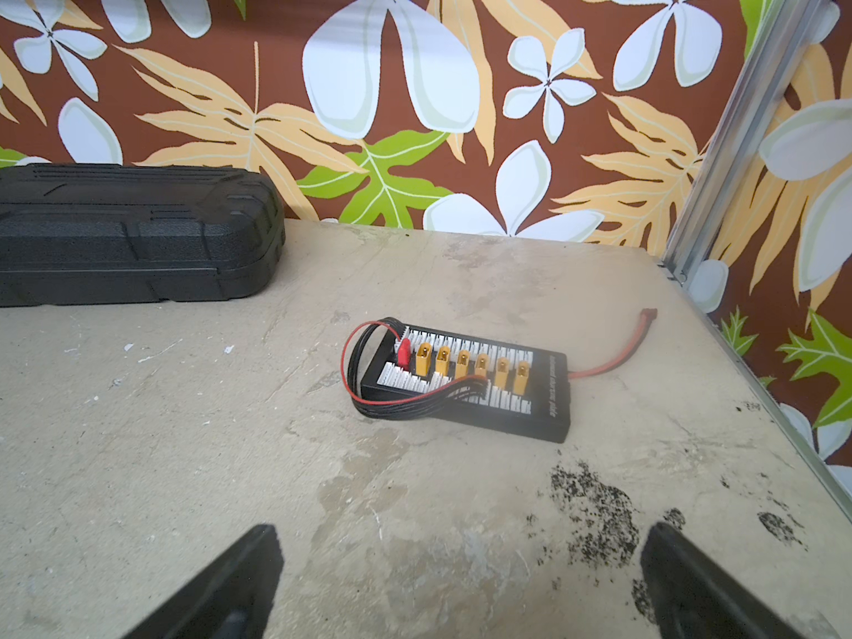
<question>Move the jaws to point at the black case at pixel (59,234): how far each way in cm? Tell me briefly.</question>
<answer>Translate 29.3 centimeters to the left and 2.6 centimeters up.</answer>
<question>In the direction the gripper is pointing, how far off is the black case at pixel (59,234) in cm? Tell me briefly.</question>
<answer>Still 20.6 centimeters.</answer>
